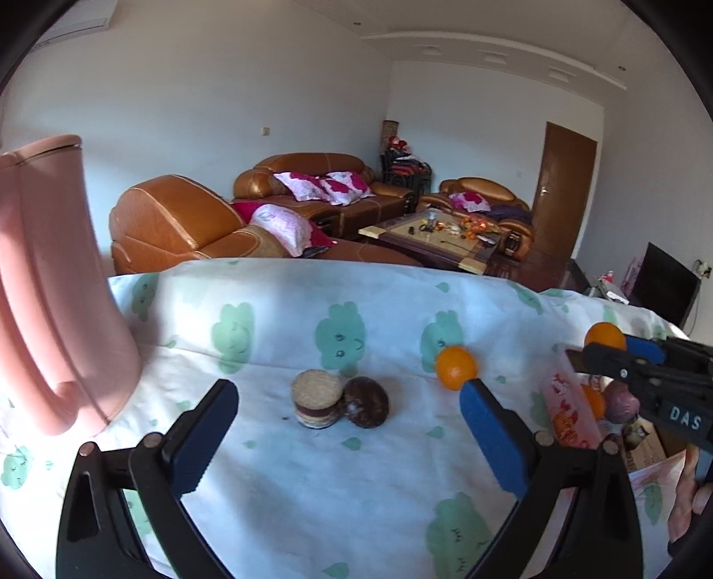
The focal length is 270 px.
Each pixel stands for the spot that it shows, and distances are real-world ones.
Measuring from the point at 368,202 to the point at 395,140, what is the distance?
1846mm

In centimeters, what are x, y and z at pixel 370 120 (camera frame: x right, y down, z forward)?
(34.1, -286.0, 353.0)

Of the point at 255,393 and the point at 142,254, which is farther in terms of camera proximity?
the point at 142,254

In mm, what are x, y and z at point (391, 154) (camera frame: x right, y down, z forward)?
(655, -2287, 3682)

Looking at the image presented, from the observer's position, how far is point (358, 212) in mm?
2379

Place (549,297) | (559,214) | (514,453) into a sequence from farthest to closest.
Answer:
(559,214) > (549,297) > (514,453)

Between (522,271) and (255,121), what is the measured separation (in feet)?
11.075

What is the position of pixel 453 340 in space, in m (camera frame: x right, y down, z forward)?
(0.098, 0.034, 0.240)

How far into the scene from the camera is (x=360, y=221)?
7.988 ft

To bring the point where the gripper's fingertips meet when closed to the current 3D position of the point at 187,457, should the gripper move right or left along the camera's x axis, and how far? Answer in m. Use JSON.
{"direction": "left", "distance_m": 0.048}

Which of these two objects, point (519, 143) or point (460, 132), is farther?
point (460, 132)

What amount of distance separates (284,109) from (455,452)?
3138 millimetres

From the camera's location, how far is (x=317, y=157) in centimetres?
271.8

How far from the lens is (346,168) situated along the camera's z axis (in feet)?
10.048

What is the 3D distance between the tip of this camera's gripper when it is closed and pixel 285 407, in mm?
91

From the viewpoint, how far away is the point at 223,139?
6.299 ft

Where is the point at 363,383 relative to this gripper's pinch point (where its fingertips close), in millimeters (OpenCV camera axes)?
(11, 21, 56)

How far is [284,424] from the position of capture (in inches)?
7.12

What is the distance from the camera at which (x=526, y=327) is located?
0.241m

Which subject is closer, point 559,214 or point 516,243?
point 516,243

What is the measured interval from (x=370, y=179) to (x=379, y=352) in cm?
361.2

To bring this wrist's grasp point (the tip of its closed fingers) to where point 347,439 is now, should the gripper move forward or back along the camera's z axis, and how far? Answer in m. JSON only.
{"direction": "forward", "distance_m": 0.045}

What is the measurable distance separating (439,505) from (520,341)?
186mm

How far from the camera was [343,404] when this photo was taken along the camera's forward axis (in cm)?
17.6

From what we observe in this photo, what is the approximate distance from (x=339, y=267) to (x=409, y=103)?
477.0cm

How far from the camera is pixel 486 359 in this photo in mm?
242

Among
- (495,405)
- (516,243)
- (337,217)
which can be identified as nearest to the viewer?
(495,405)
